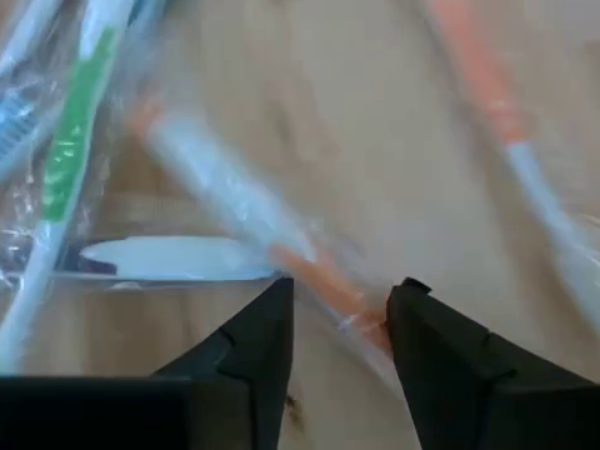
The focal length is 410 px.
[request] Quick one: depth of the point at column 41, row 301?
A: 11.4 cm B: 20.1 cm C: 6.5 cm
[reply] A
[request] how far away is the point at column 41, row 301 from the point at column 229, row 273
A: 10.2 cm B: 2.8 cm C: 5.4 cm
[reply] C
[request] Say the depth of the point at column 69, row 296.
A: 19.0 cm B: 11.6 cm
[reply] B
